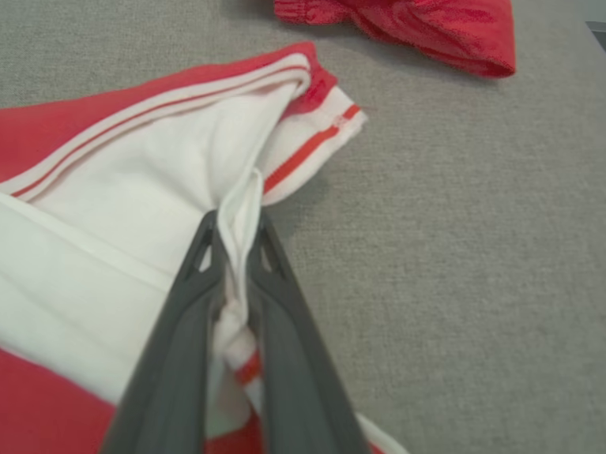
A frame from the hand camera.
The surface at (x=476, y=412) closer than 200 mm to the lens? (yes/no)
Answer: yes
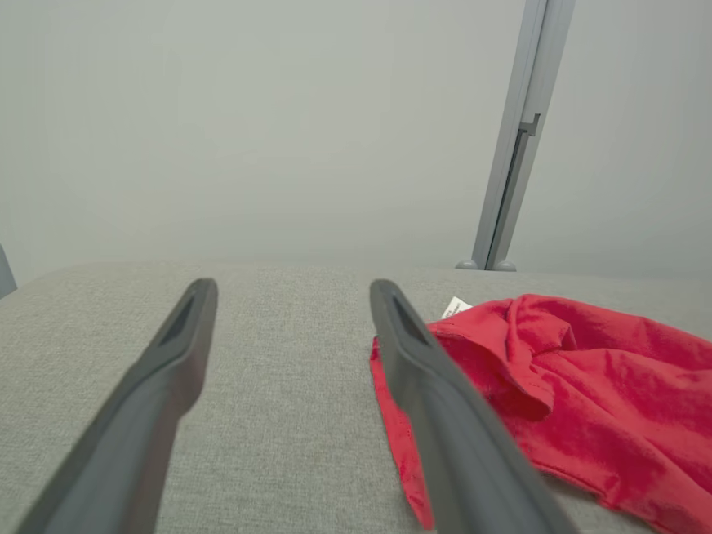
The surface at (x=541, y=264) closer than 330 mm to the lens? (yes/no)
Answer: no
